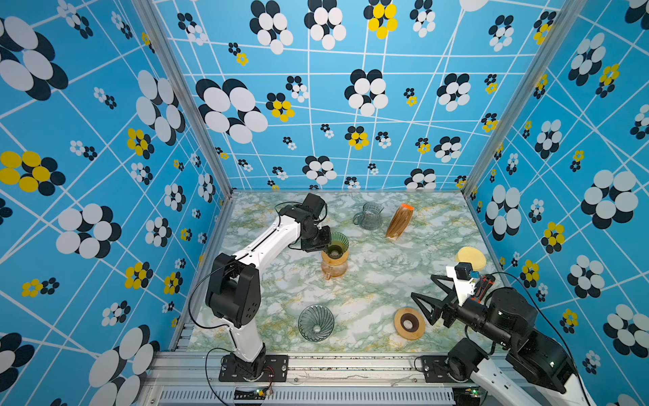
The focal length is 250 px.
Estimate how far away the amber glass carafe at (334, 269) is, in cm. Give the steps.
True size ≈ 9.8 cm
Edges: (321, 269), (347, 269)
Apparent size = 347 − 321 = 26 px
Distance from the camera = focal length × true size ÷ apparent size = 250 × 9.8 ÷ 26 = 94.2 cm
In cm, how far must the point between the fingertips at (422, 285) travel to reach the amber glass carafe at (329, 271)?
39.8
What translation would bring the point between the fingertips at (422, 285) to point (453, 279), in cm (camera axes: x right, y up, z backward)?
3.5, 4.0, 9.6
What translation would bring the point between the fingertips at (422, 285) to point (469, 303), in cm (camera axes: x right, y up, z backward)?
7.1, -1.4, 9.3
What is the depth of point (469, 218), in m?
1.127
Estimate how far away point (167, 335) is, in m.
0.861
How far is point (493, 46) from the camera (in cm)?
78.9
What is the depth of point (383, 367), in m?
0.767
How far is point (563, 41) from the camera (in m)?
0.743
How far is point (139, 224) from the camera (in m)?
0.722
